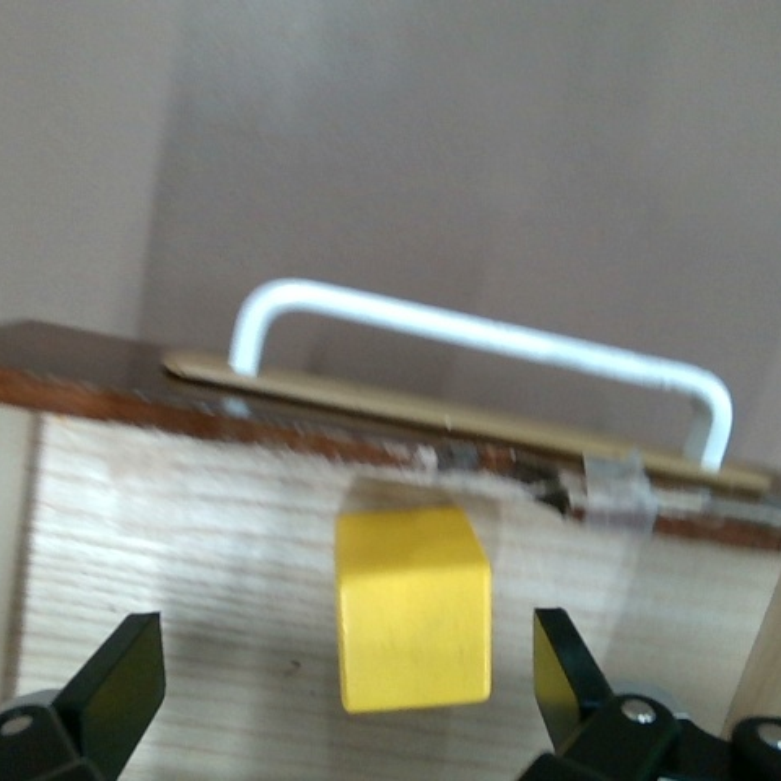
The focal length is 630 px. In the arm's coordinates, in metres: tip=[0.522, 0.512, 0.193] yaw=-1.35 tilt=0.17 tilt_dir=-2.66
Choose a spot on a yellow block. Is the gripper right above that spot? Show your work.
Yellow block: pixel (412, 568)
Where the gripper would land: (350, 491)
Error right in the picture ~ 0.020 m
Error up in the picture ~ -0.003 m
Picture right, in the arm's axes = (cos(yaw), sin(yaw)) = (cos(-1.35), sin(-1.35)) = (0.219, -0.976)
Picture up, in the arm's axes = (-sin(yaw), cos(yaw)) = (0.976, 0.219)
Move = error right * picture right + error up * picture up = 0.020 * (0.219, -0.976) + (-0.003) * (0.976, 0.219) = (0.001, -0.020) m
Target = tip + move = (0.522, 0.512) + (0.001, -0.020) = (0.523, 0.492) m
Distance to move = sqrt(0.001**2 + (-0.020)**2) = 0.02002 m
Lined up (within 0.02 m)? 0.02002 >= 0.02, so no
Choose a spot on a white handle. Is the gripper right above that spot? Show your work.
White handle: pixel (279, 296)
Where the gripper would land: (350, 491)
Error right in the picture ~ -0.019 m
Error up in the picture ~ 0.079 m
Picture right, in the arm's axes = (cos(yaw), sin(yaw)) = (cos(-1.35), sin(-1.35)) = (0.219, -0.976)
Picture up, in the arm's axes = (-sin(yaw), cos(yaw)) = (0.976, 0.219)
Move = error right * picture right + error up * picture up = -0.019 * (0.219, -0.976) + 0.079 * (0.976, 0.219) = (0.073, 0.036) m
Target = tip + move = (0.522, 0.512) + (0.073, 0.036) = (0.595, 0.548) m
Distance to move = sqrt(0.073**2 + 0.036**2) = 0.081 m
Lined up (within 0.02 m)? 0.081 >= 0.02, so no
